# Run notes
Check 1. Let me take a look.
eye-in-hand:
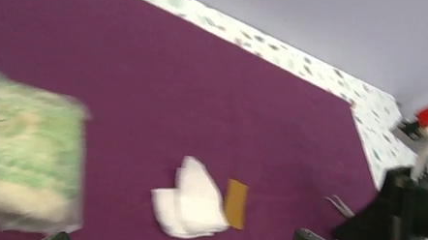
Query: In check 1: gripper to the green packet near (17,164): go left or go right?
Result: left
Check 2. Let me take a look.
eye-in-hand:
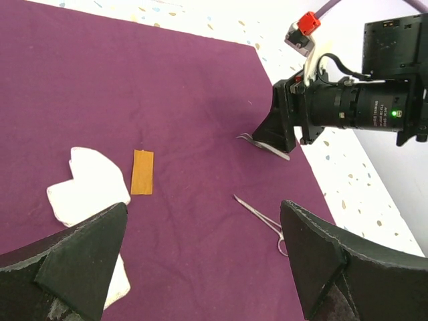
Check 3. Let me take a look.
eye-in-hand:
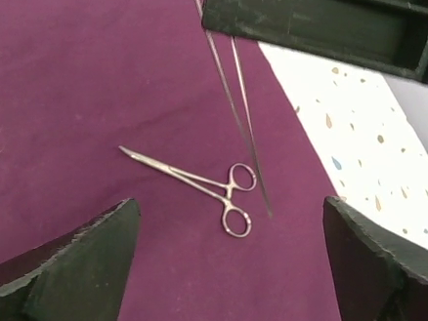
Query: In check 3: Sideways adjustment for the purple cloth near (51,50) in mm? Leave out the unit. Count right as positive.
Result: -128
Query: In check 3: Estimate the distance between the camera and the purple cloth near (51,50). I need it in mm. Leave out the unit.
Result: 257
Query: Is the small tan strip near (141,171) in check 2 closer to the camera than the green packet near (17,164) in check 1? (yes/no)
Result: No.
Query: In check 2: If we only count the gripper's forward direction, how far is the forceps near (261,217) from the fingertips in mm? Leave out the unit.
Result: 116
